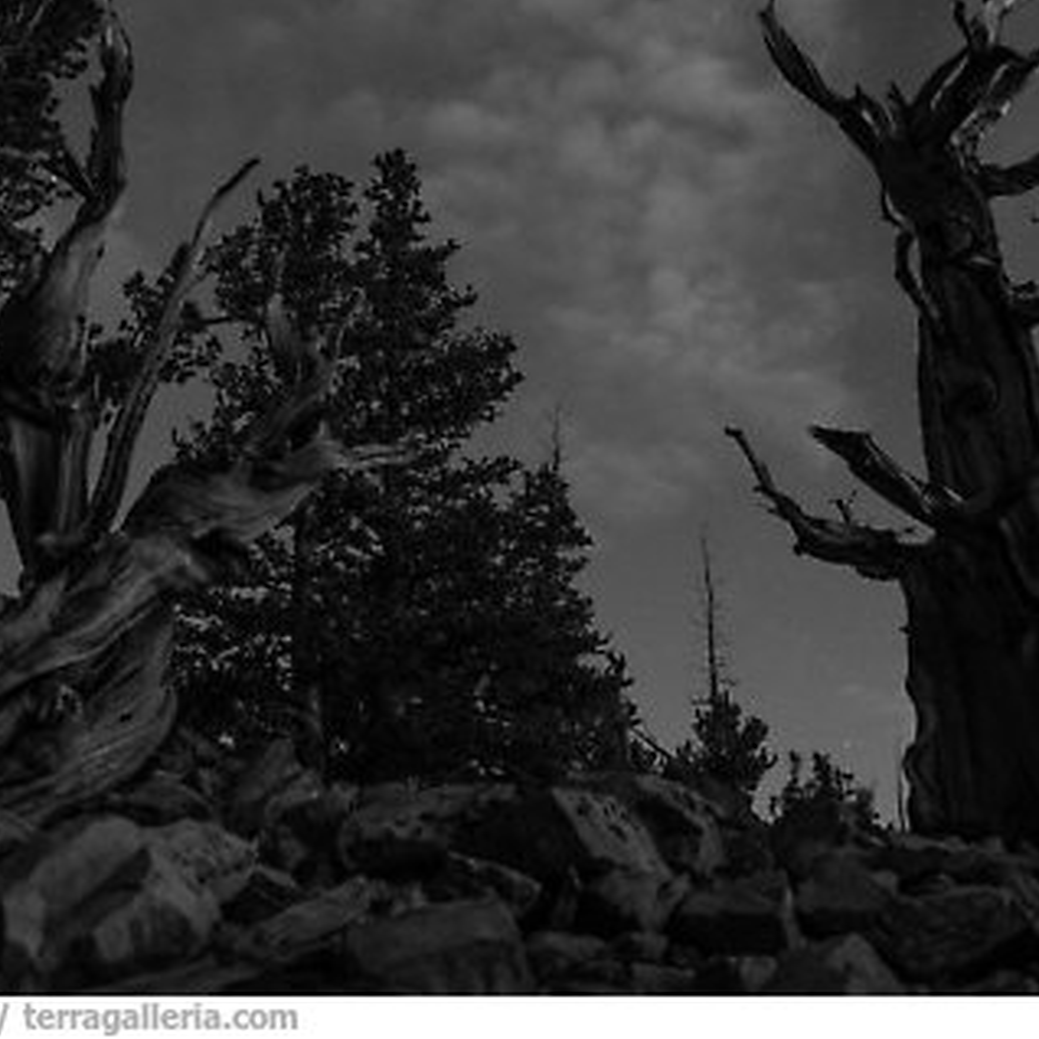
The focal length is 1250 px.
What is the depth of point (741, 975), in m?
4.086
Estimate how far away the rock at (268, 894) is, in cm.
500.8
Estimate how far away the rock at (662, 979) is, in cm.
419.9
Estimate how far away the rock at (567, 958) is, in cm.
439.8
